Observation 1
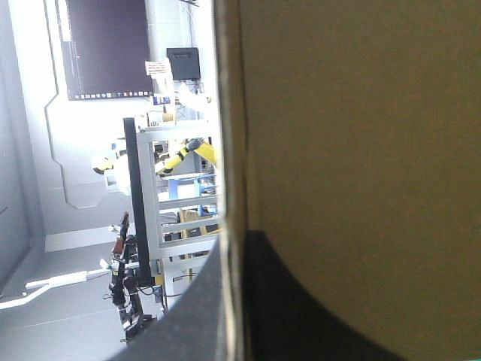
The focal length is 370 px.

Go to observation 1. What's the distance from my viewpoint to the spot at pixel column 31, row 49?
The spot at pixel column 31, row 49 appears at a camera distance of 17.0 ft.
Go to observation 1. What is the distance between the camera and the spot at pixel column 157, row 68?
The scene depth at the spot at pixel column 157, row 68 is 11.9 ft.
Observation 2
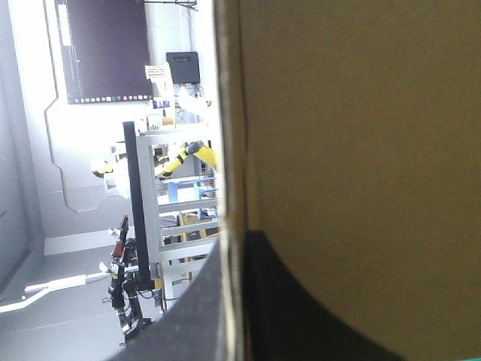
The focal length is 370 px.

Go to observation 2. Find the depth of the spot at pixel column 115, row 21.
Seen from the camera, the spot at pixel column 115, row 21 lies at a depth of 17.4 ft.
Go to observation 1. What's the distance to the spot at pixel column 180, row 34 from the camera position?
Judging by eye, the spot at pixel column 180, row 34 is 17.8 ft from the camera.
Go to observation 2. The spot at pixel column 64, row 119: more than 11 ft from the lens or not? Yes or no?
yes
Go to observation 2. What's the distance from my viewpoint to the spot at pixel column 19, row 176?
The z-distance from the camera to the spot at pixel column 19, row 176 is 18.0 ft.
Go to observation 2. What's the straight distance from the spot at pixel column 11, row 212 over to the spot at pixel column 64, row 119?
The real-world distance between the spot at pixel column 11, row 212 and the spot at pixel column 64, row 119 is approximately 4.9 ft.
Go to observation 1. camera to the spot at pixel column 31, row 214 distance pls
The spot at pixel column 31, row 214 has a depth from the camera of 18.6 ft.
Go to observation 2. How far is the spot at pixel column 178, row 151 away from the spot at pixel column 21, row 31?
The spot at pixel column 178, row 151 and the spot at pixel column 21, row 31 sit about 11.0 ft from each other.
